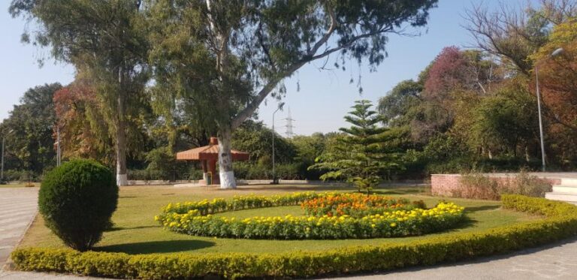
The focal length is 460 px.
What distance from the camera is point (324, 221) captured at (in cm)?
970

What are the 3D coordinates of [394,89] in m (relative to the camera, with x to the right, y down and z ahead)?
(11.15, -5.32, 49.00)

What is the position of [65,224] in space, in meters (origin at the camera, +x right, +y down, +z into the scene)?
(-3.98, 1.50, 8.29)

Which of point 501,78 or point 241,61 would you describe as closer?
point 241,61

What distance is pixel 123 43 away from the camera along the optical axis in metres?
29.1

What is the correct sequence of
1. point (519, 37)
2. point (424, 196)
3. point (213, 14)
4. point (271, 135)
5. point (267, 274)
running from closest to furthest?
point (267, 274), point (424, 196), point (213, 14), point (519, 37), point (271, 135)

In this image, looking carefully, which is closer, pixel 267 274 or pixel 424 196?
pixel 267 274

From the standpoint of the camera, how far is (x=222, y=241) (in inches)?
376

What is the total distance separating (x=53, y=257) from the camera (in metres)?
7.82

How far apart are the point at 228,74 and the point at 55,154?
36790 mm

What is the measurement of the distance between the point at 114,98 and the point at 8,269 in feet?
81.4

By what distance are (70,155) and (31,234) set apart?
115ft

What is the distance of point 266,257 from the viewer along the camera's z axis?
700 centimetres

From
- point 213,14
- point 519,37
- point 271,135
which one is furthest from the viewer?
point 271,135

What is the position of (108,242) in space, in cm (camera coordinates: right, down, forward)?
(-388, 222, 999)

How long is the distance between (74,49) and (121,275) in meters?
26.7

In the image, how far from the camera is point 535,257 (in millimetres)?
7930

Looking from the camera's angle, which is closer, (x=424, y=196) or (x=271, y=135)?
(x=424, y=196)

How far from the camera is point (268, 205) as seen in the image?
1633 cm

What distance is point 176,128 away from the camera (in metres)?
43.0

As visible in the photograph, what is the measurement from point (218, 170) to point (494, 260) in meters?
32.7

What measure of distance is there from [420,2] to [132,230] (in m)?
24.6

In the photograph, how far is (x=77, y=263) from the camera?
7594mm
